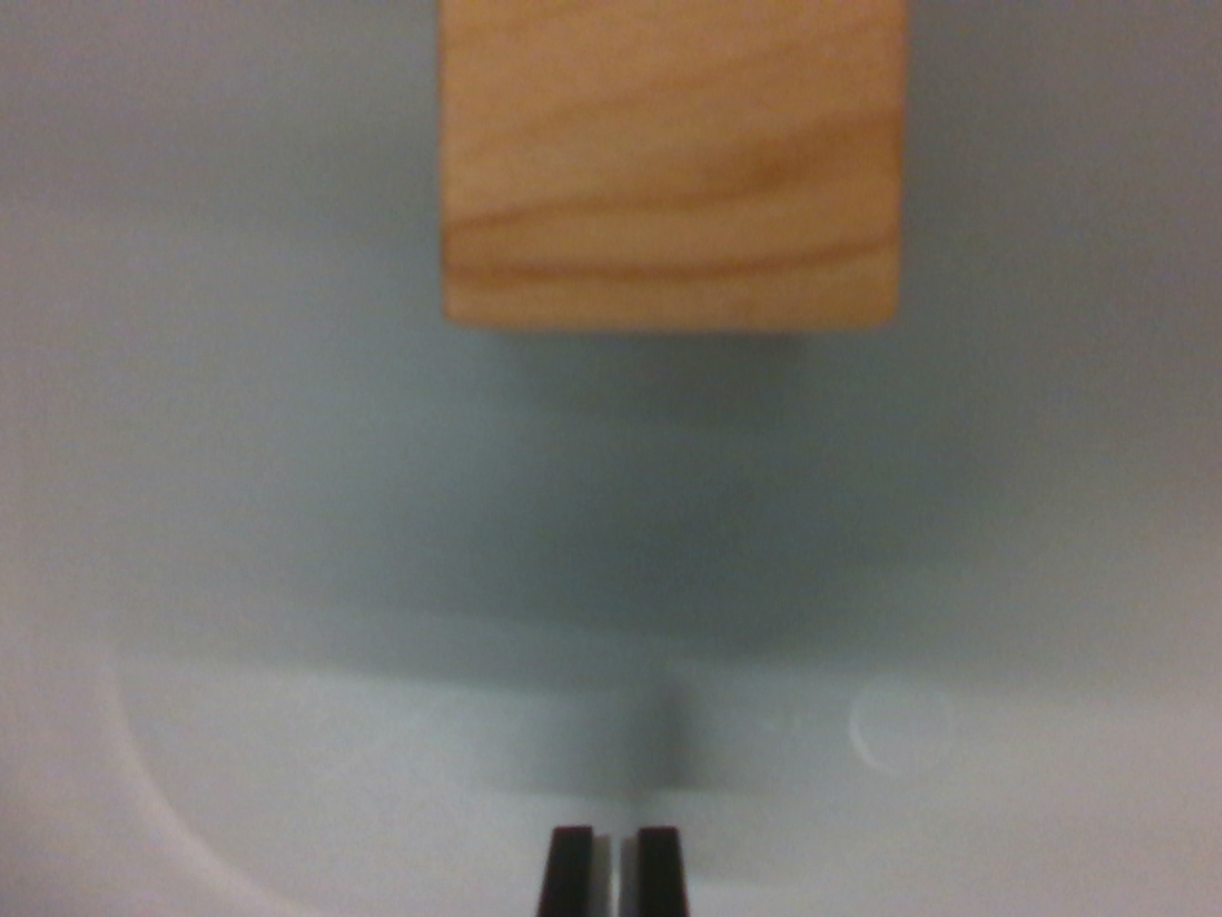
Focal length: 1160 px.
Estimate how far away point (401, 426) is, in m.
0.15
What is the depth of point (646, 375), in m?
0.15
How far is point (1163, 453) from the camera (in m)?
0.15
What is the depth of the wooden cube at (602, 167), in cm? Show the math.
True size ≈ 4.3 cm
Opposite edges: (440, 167), (902, 167)
Size in the image = 902 − 440 = 462 px
Depth = focal length × true size / size in the image = 1160 × 4.3 / 462 = 10.8 cm
